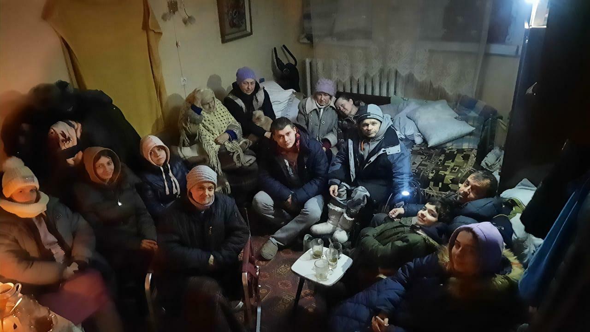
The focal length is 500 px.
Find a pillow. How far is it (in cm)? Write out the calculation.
Location: (439, 123)
Edge pixels: (408, 112), (468, 133)
Size in pixels = √((468 - 408)² + (133 - 112)²) = 64 px
True size ≈ 57.0 cm
Depth = focal length × true size / size in pixels = 500 × 57.0 / 64 = 445.3 cm
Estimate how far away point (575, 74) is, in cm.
246.4
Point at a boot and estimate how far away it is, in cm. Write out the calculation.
Location: (330, 222)
Edge pixels: (315, 235), (340, 208)
Size in pixels = √((340 - 315)² + (235 - 208)²) = 37 px
True size ≈ 30.4 cm
Depth = focal length × true size / size in pixels = 500 × 30.4 / 37 = 410.8 cm
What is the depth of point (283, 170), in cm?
419.4
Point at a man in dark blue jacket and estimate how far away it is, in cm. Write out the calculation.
Location: (290, 184)
Edge pixels: (272, 258), (295, 124)
Size in pixels = √((295 - 272)² + (258 - 124)²) = 136 px
True size ≈ 114.5 cm
Depth = focal length × true size / size in pixels = 500 × 114.5 / 136 = 421.0 cm
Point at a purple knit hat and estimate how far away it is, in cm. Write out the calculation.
Location: (484, 245)
Edge pixels: (467, 224), (500, 266)
Size in pixels = √((500 - 467)² + (266 - 224)²) = 53 px
True size ≈ 29.9 cm
Depth = focal length × true size / size in pixels = 500 × 29.9 / 53 = 282.1 cm
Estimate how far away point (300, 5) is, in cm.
484.2
